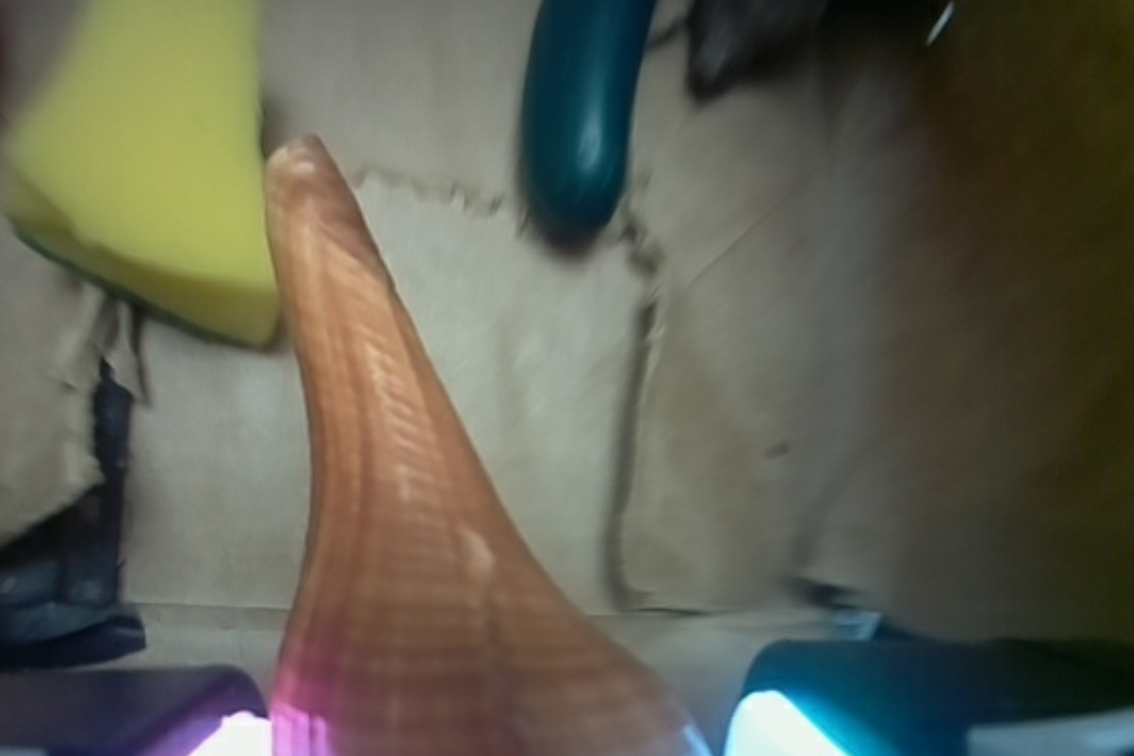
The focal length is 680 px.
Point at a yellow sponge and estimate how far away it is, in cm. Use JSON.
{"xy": [135, 152], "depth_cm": 10.1}
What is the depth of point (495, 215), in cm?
15.0
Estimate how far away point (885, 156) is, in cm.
15.9
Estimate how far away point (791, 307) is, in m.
0.165
